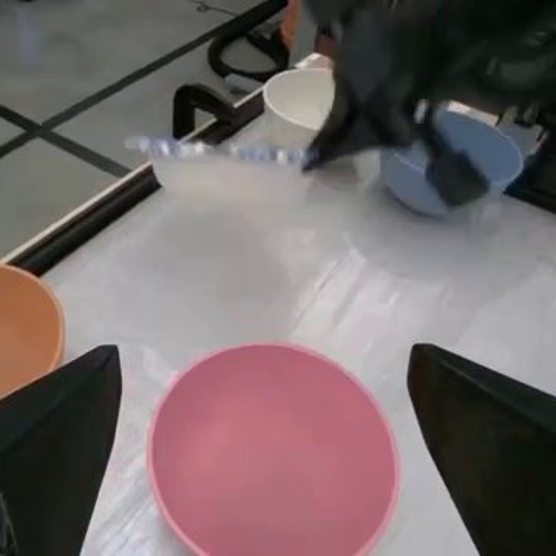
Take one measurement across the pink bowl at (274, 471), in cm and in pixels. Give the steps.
Real size ~ 15.0 cm
Edges: (149, 450), (394, 450)
Apparent size = 394 - 149 = 245 px
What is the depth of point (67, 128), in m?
1.884
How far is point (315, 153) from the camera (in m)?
0.401
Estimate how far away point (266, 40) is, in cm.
235.6
